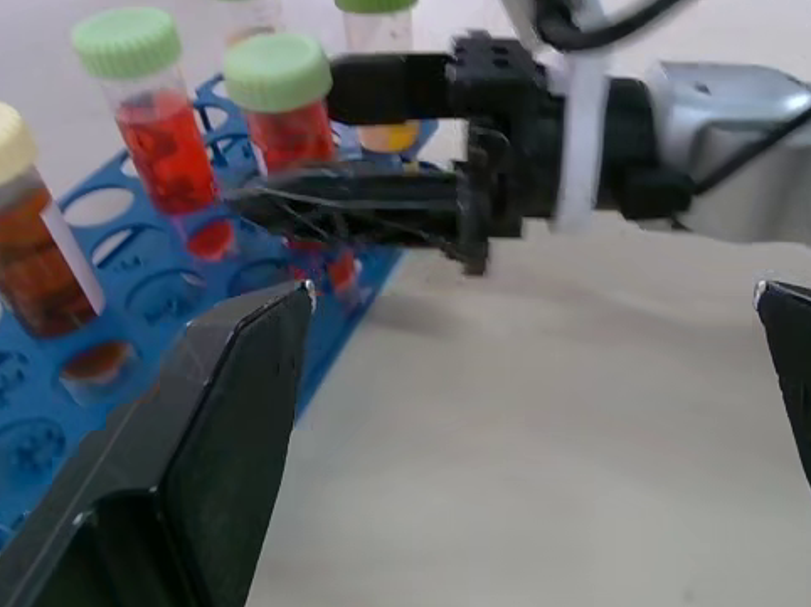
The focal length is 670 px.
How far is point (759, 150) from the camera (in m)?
0.208
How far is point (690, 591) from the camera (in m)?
0.203
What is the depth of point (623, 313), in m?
0.284
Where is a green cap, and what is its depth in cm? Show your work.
Location: (121, 42)
Opposite edges: (78, 53), (177, 33)
Apparent size = √((177 - 78)² + (53 - 33)²) = 101 px
Actual size ≈ 3.3 cm
Depth = focal length × actual size / apparent size = 670 × 3.3 / 101 = 21.9 cm
